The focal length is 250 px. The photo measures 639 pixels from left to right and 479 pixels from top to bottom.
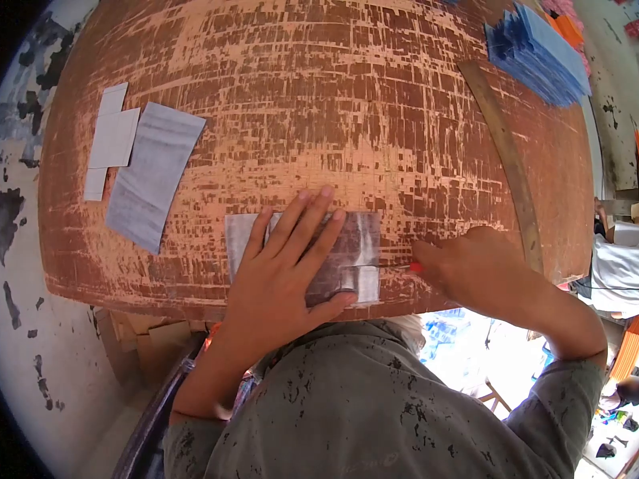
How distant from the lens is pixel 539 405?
0.489ft

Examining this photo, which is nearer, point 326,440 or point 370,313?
point 326,440

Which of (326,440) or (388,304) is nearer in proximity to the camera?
(326,440)

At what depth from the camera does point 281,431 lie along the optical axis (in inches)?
8.00

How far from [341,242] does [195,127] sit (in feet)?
0.702

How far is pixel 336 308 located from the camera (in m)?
0.262

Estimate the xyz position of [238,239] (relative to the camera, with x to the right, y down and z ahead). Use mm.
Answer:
(-89, 0, 259)

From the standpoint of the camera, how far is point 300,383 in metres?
0.280

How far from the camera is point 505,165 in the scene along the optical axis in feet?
0.871

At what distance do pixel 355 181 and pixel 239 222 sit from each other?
13.3 cm

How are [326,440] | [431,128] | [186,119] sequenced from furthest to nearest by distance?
[431,128]
[186,119]
[326,440]

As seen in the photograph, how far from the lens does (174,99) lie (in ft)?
0.747

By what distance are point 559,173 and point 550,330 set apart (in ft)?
1.000

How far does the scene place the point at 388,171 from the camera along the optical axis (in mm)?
260

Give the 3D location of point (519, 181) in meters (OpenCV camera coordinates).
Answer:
(0.294, -0.087, 0.268)

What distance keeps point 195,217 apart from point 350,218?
17.5 cm

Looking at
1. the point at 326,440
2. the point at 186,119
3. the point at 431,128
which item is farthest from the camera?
the point at 431,128

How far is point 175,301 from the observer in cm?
26.4

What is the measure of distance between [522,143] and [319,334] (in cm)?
45.8

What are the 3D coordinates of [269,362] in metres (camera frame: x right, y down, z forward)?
(-0.101, 0.235, 0.423)

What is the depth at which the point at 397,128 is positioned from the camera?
9.99 inches

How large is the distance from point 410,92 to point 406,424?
386 mm
